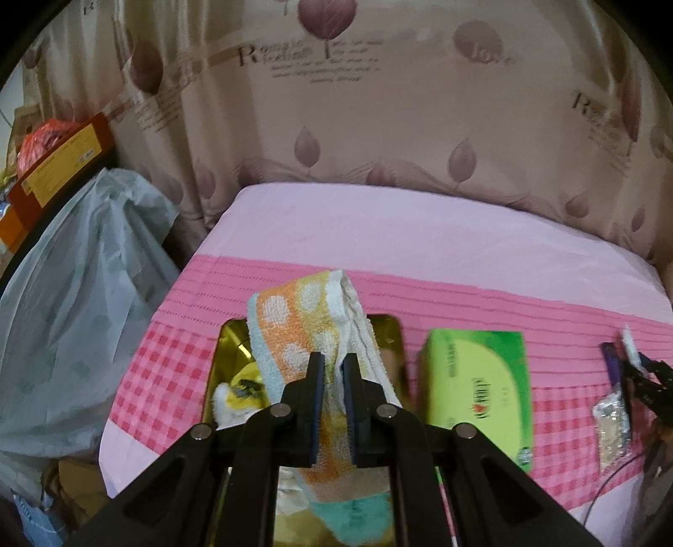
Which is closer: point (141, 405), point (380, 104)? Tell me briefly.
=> Point (141, 405), by the look of it.
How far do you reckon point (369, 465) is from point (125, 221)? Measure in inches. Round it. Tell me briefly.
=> Around 30 inches, point to point.
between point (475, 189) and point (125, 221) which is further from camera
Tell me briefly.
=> Point (125, 221), by depth.
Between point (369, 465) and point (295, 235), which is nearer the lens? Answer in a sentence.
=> That's point (369, 465).
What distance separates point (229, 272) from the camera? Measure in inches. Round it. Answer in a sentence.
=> That's 14 inches.
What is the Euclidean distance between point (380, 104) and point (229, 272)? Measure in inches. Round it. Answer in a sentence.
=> It's about 14 inches.
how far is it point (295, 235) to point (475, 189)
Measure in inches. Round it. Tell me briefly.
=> roughly 13 inches
